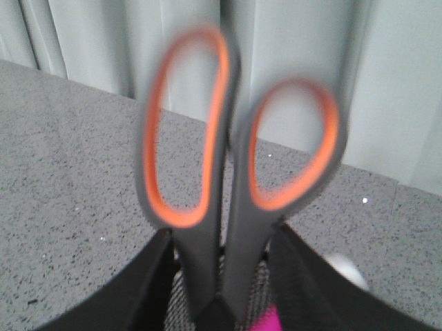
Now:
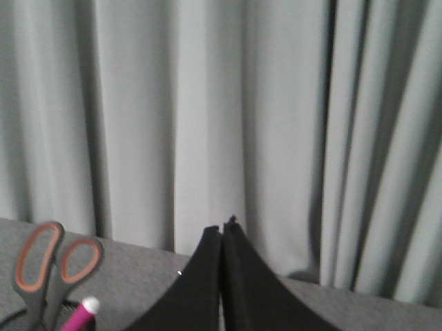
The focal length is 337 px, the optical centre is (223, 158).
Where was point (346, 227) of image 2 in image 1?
out of view
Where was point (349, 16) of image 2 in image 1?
out of view
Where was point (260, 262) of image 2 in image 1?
on the gripper
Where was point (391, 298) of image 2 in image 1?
out of view
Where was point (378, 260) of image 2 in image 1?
out of view
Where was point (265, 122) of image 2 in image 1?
out of view
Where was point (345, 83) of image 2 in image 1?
out of view
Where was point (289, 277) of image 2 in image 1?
out of view
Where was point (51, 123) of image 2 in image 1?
out of view
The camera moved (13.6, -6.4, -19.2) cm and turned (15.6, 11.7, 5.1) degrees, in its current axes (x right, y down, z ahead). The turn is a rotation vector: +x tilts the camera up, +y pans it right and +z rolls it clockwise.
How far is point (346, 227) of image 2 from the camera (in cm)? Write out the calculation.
In image 1: out of view, so can't triangulate
Depth by eye ≈ 49.9 cm
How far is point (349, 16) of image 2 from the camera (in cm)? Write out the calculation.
In image 1: out of view, so can't triangulate
Depth by eye ≈ 40.7 cm
